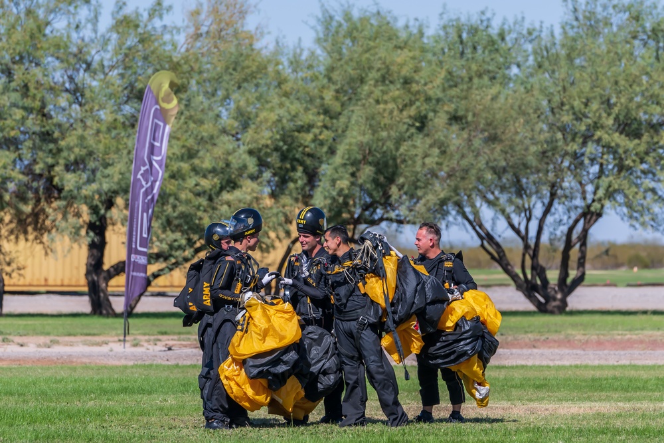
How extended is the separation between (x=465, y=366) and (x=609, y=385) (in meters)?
8.17

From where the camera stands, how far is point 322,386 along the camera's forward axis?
650 inches

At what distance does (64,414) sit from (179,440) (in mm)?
3444

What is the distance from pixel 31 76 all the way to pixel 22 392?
1457 inches

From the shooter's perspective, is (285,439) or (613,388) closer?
(285,439)

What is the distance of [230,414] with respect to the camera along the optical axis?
16.5 meters

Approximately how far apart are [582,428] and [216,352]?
3404mm

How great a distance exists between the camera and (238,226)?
667 inches

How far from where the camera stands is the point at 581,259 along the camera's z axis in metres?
72.2

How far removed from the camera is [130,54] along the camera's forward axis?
2388 inches

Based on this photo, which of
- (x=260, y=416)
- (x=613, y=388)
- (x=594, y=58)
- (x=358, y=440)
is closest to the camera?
(x=358, y=440)

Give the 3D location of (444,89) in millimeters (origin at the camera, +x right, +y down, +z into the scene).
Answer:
(4282, -5002, 68312)

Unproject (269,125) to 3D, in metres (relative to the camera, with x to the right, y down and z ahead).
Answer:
(-2.19, -3.35, 62.53)

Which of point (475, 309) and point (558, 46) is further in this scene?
point (558, 46)

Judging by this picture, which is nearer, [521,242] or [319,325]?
[319,325]

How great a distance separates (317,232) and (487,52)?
178 feet

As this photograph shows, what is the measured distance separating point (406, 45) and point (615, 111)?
861cm

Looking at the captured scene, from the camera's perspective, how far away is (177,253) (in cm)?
5891

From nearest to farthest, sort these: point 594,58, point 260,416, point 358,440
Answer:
1. point 358,440
2. point 260,416
3. point 594,58

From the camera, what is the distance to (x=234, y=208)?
59.7 m

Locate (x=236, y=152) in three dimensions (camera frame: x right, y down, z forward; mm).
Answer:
(-3303, -2377, 61812)

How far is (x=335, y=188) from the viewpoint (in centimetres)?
6281

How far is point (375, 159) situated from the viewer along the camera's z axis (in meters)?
64.1
